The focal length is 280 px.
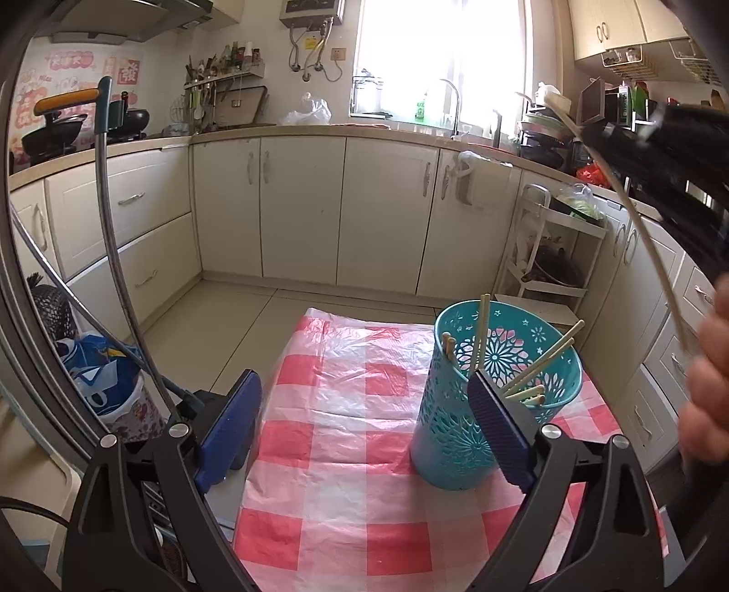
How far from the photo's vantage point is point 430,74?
1.247 m

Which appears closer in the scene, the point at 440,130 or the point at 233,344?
the point at 233,344

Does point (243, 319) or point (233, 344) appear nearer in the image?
point (233, 344)

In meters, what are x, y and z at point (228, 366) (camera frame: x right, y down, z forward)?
(-0.487, 0.255, 0.911)

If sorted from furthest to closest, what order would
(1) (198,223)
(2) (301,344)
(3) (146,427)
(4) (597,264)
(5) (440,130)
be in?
(5) (440,130) → (1) (198,223) → (4) (597,264) → (3) (146,427) → (2) (301,344)

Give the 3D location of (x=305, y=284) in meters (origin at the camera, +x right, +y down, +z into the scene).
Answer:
(-0.277, -0.056, 1.342)

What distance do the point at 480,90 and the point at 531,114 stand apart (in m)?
0.394

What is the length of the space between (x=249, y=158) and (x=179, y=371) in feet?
3.001

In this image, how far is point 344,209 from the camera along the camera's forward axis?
1137 millimetres

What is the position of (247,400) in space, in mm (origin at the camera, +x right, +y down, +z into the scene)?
(-43, 39, 93)

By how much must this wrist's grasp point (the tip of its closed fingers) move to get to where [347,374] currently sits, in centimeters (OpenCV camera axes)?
(-2.0, 6.9, 22.9)

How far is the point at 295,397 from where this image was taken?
314 millimetres

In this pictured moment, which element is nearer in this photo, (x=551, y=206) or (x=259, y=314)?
(x=551, y=206)

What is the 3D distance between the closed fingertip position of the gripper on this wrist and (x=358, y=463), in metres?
0.181

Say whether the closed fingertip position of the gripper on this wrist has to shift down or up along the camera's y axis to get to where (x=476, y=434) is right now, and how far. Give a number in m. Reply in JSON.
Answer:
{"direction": "down", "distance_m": 0.063}

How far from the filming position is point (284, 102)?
1.346m

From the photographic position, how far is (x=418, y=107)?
135.5 cm

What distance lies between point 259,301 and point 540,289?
1240 millimetres

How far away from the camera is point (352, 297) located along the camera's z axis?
1.369 metres

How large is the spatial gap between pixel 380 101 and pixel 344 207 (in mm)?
831

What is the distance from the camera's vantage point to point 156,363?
0.844 metres

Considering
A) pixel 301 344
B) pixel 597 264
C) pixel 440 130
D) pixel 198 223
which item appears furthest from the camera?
pixel 440 130

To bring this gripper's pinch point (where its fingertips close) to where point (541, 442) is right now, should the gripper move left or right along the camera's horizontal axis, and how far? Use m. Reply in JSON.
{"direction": "right", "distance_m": 0.052}

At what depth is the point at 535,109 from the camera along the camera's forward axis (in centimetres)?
107.3

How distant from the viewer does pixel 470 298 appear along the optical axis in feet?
4.241

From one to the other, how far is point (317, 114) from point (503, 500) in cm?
142.6

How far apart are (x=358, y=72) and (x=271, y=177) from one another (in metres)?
0.896
